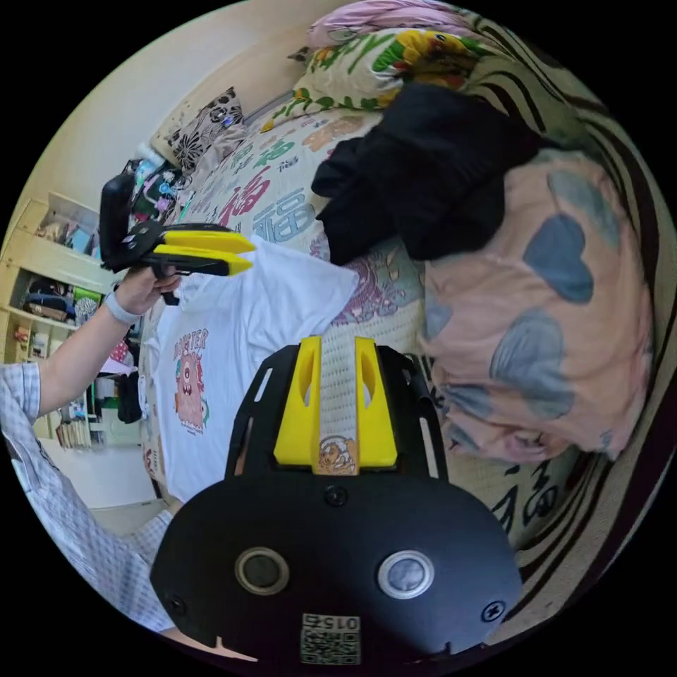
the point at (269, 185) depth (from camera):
38.2 centimetres.
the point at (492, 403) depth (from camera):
11.5 centimetres.
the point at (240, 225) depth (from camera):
39.1 centimetres.
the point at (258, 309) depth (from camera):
30.9 centimetres.
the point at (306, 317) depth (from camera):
26.7 centimetres.
